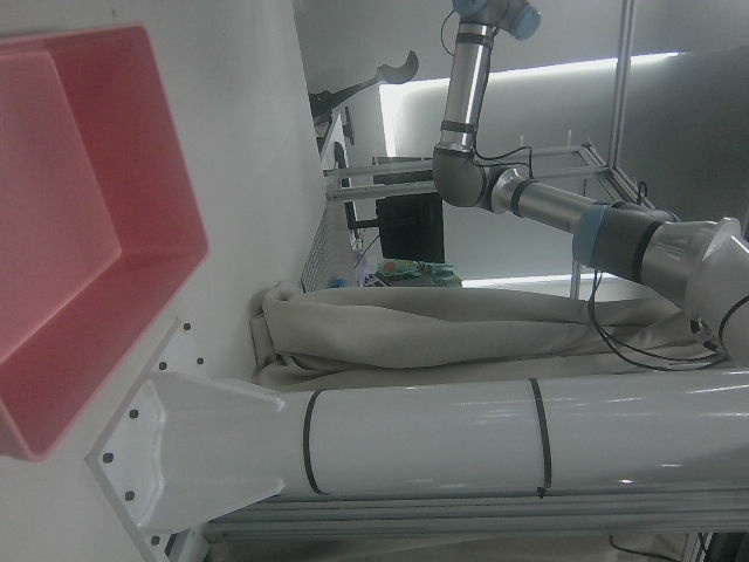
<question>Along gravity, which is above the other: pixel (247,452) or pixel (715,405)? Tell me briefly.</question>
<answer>The one that's higher is pixel (715,405).</answer>
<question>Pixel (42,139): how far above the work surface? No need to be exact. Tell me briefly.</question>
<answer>Relative to the work surface, the height of pixel (42,139) is 0 cm.</answer>
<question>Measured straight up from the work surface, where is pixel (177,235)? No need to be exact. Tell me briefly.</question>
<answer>Measured up from the work surface, pixel (177,235) is at 7 cm.</answer>
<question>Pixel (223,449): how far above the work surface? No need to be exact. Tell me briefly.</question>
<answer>Pixel (223,449) is 10 cm above the work surface.</answer>
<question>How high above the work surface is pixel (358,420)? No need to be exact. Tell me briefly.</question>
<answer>Relative to the work surface, the height of pixel (358,420) is 25 cm.</answer>
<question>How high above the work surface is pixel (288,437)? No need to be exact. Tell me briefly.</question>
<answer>Relative to the work surface, the height of pixel (288,437) is 17 cm.</answer>
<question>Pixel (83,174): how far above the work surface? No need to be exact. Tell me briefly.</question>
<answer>Pixel (83,174) is 0 cm above the work surface.</answer>
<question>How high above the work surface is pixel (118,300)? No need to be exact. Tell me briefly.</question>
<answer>Pixel (118,300) is 5 cm above the work surface.</answer>
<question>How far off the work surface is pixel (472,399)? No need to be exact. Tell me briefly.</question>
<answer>Pixel (472,399) is 38 cm above the work surface.</answer>
